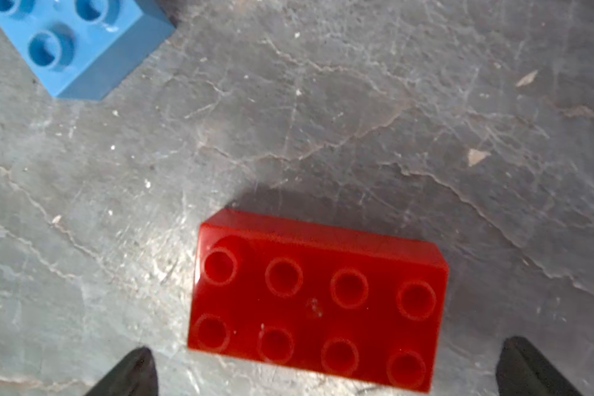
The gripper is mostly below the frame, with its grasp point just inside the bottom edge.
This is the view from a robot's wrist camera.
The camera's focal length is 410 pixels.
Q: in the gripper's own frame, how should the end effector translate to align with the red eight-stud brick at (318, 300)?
0.2 cm to the left; 0.9 cm up
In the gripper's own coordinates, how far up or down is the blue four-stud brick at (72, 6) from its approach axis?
7.2 cm up
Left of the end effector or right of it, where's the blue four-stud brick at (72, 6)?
left
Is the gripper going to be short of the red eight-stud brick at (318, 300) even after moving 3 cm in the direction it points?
no
